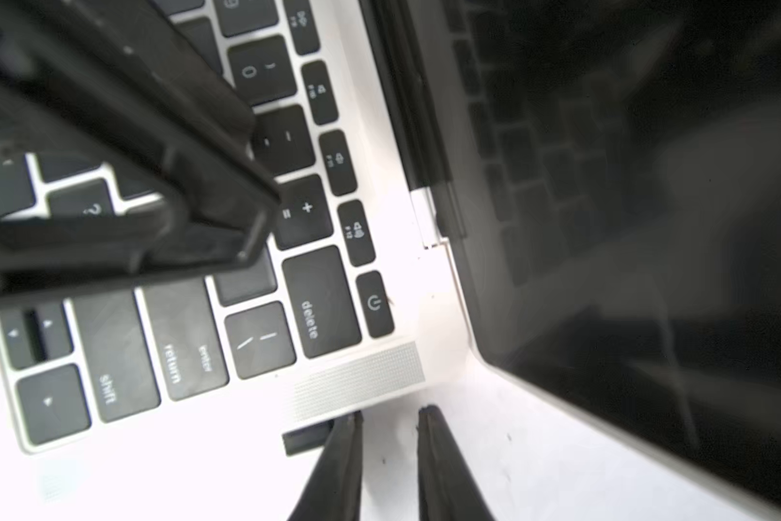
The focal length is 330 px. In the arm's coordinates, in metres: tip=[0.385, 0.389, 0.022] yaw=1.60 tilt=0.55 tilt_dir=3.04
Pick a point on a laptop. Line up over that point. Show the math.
Laptop: at (442, 331)
Going straight down, the gripper lands at: (393, 419)
Offset right in the picture ≈ 0.015 m
Offset up in the picture ≈ 0.026 m
Picture right, in the arm's axes = (cos(yaw), sin(yaw)) = (cos(1.60), sin(1.60)) = (-0.029, 1.000)
Picture up, in the arm's axes = (-sin(yaw), cos(yaw)) = (-1.000, -0.029)
Move = offset right × picture right + offset up × picture up = 0.015 × (-0.029, 1.000) + 0.026 × (-1.000, -0.029) = (-0.026, 0.014) m
Goal = tip + move = (0.385, 0.389) + (-0.026, 0.014) = (0.359, 0.403) m
Length of the move = √((-0.026)² + 0.014²) = 0.030 m
Lined up already (within 0.02 m)? 0.030 ≥ 0.02, so no
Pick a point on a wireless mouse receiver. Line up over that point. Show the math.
Wireless mouse receiver: at (306, 440)
Going straight down, the gripper lands at: (393, 419)
Offset right in the picture ≈ -0.025 m
Offset up in the picture ≈ -0.004 m
Picture right, in the arm's axes = (cos(yaw), sin(yaw)) = (cos(1.60), sin(1.60)) = (-0.029, 1.000)
Picture up, in the arm's axes = (-sin(yaw), cos(yaw)) = (-1.000, -0.029)
Move = offset right × picture right + offset up × picture up = -0.025 × (-0.029, 1.000) + (-0.004) × (-1.000, -0.029) = (0.005, -0.025) m
Goal = tip + move = (0.385, 0.389) + (0.005, -0.025) = (0.390, 0.364) m
Length of the move = √(0.005² + (-0.025)²) = 0.025 m
Lined up already (within 0.02 m)? 0.025 ≥ 0.02, so no
